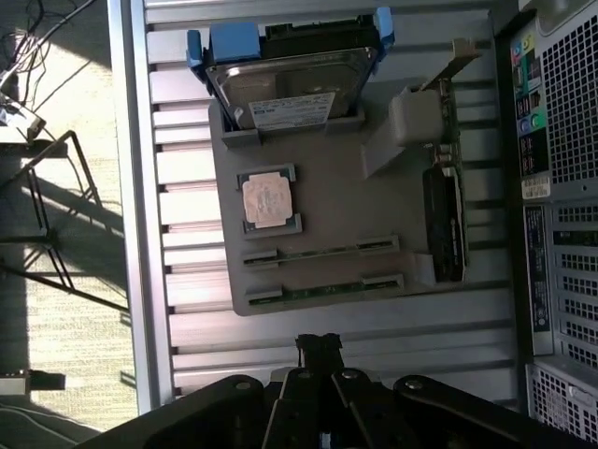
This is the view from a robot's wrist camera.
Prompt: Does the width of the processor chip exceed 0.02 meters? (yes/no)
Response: Yes

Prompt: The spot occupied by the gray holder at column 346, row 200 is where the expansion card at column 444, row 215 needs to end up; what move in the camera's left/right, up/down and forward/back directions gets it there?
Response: 0.07 meters to the left, 0.02 meters up, 0.06 meters forward

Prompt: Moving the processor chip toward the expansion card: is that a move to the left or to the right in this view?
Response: Right

